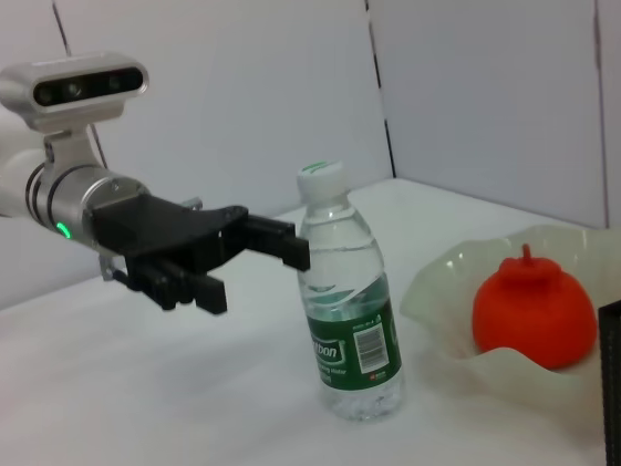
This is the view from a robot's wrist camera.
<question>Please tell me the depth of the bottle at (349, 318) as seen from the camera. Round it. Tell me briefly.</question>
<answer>It's roughly 43 centimetres from the lens.</answer>
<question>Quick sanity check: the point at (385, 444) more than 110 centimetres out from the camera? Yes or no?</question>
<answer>no</answer>
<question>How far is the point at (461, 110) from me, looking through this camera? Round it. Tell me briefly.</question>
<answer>The camera is 83 centimetres from the point at (461, 110).</answer>
